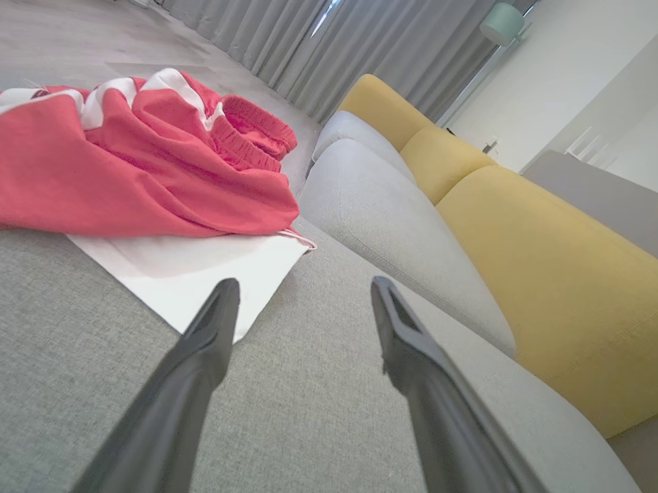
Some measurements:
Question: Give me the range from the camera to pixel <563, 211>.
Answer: around 1.08 m

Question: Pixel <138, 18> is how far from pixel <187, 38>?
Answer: around 0.58 m

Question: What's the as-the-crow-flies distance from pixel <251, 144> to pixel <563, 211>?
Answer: around 1.14 m

